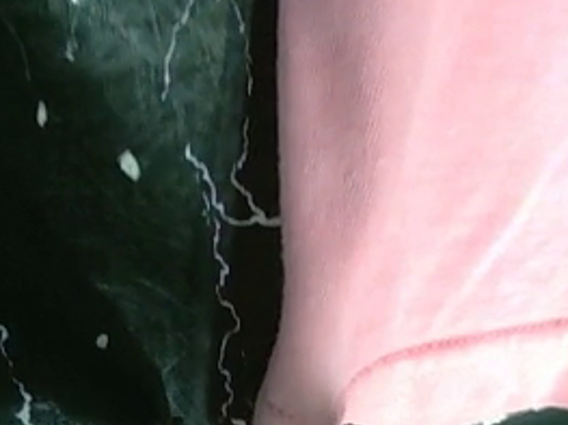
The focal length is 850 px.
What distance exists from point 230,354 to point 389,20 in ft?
0.205

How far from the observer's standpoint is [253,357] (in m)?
0.152

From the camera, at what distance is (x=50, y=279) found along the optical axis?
0.126 m

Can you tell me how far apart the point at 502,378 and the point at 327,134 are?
7.6 cm

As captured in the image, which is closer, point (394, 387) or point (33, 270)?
point (33, 270)

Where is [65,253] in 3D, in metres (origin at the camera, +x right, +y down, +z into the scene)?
(-0.033, 0.006, 0.126)

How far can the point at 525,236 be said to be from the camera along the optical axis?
163mm

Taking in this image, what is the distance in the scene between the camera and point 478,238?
0.516 ft

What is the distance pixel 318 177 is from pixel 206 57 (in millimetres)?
25

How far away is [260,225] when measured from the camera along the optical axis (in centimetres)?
14.1

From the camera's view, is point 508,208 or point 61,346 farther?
point 508,208

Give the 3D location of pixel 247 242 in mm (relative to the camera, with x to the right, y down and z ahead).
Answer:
(-6, 5, 141)

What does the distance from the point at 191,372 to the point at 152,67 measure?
54 millimetres

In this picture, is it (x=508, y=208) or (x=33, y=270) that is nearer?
(x=33, y=270)

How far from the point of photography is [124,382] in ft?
0.460

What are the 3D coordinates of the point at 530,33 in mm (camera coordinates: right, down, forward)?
(41, -29, 146)

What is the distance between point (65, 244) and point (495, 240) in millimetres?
80

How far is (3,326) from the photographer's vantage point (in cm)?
12.5

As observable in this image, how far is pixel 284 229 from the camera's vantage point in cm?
13.6

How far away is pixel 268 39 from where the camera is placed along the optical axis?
129mm

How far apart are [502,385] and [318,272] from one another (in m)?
0.062
